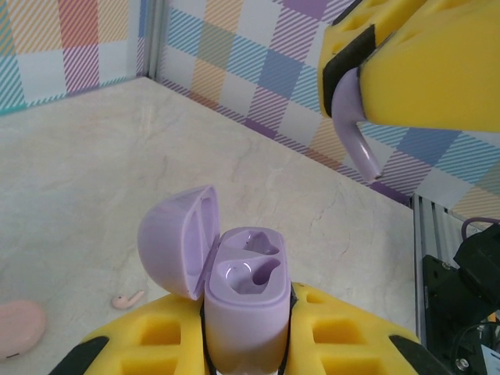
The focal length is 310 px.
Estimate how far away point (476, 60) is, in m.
0.067
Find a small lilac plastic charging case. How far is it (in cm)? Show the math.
Location: (240, 269)
Opposite edges: (172, 196), (285, 351)
Size in pixels = √((285 - 172)² + (351 - 196)²) = 192 px
True size ≈ 4.6 cm
Depth = focal length · true size / size in pixels = 310 · 4.6 / 192 = 7.4 cm
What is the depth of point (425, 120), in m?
0.075
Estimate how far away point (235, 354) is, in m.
0.066
